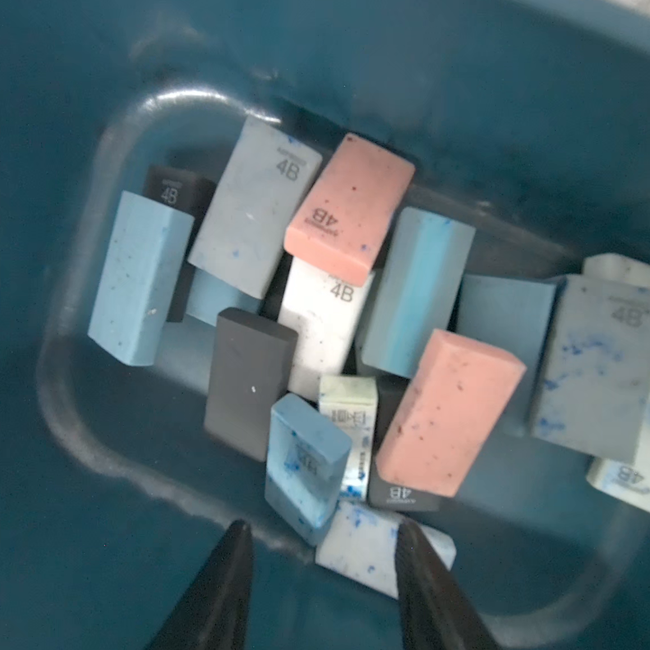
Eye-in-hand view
If a pointer moved straight across the picture from right to left, would it pass the pale blue eraser at (305,462) before the speckled pink eraser at (452,410)? no
Would 'it's to the left of the pale blue eraser at (305,462)' be a correct hint for locating the speckled pink eraser at (452,410) in this photo? no
